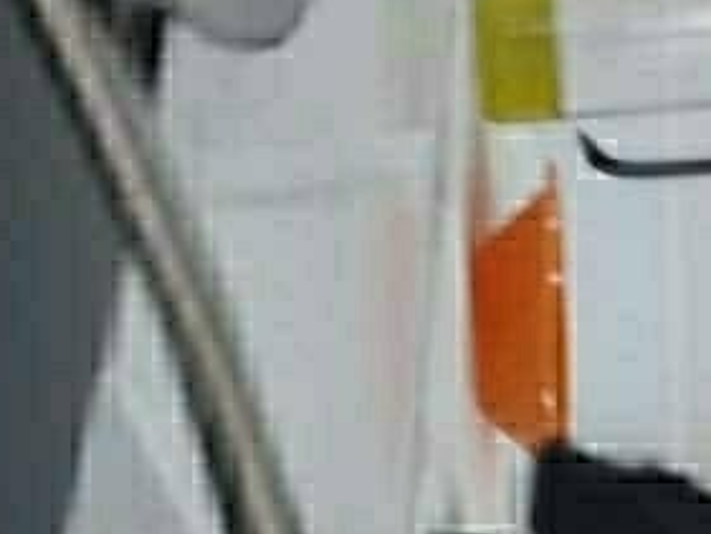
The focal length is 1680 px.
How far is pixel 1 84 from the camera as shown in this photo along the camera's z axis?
27.9 centimetres

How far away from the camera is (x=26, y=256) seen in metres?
0.287

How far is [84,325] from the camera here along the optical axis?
315mm

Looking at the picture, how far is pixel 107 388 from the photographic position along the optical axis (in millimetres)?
340

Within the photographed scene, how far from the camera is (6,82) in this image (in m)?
0.282

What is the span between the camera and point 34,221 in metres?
0.291
